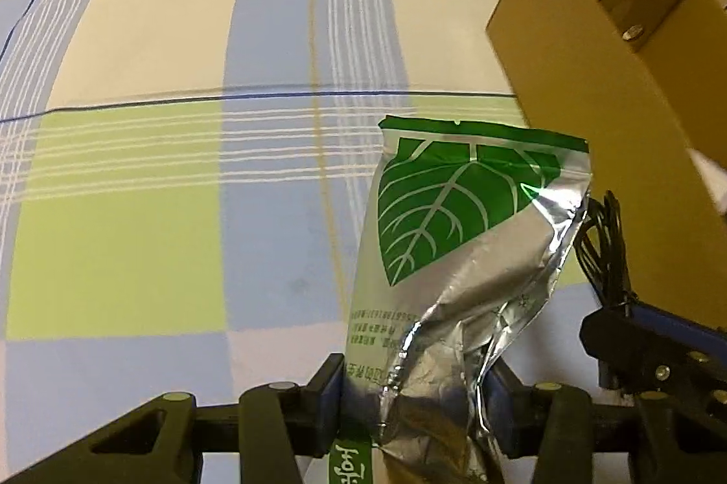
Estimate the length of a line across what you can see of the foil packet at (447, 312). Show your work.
True size ≈ 4.9 cm
Endpoints: (352, 298), (525, 325)
Size in the image = √((525 − 352)² + (325 − 298)²) = 175 px
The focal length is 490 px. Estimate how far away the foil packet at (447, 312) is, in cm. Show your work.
Depth = focal length × true size ÷ size in the image = 490 × 4.9 ÷ 175 = 13.7 cm
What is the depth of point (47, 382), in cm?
21.0
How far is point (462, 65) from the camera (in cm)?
40.2
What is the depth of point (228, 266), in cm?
27.4
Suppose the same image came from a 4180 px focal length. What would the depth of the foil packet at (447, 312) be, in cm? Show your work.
Depth = focal length × true size ÷ size in the image = 4180 × 4.9 ÷ 175 = 117.0 cm
